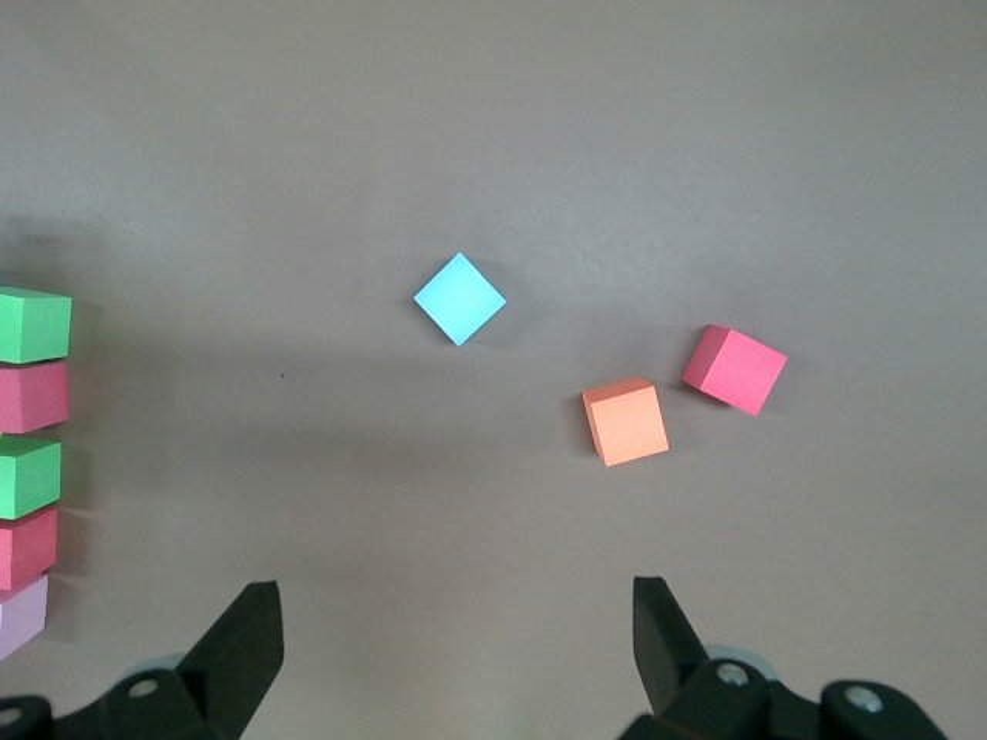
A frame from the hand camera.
* **required fingertip move to reach the pink cube near x=731, y=366:** right: 228 mm, up: 21 mm, forward: 383 mm
* **sideways offset of the neighbour cube near x=622, y=409 from fingertips:** right: 128 mm
* **the neighbour cube near x=622, y=409 approach depth from the fingertips:** 380 mm
* **fingertip-to-blue cube near x=460, y=301 distance:** 390 mm
